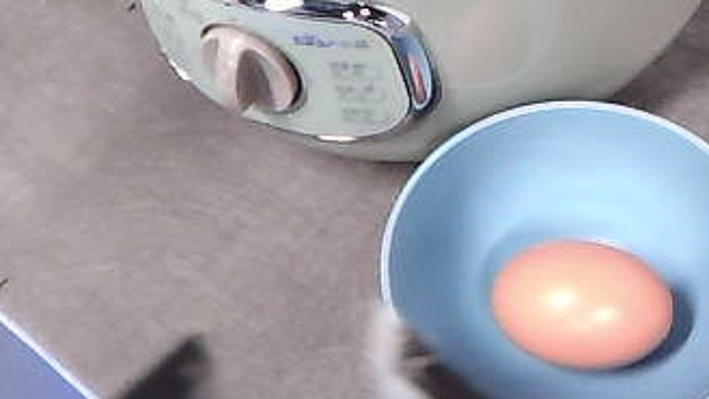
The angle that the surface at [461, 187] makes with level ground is 67°.
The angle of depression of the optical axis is 59°.
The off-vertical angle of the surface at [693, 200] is 19°.
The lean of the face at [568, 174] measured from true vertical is 28°.
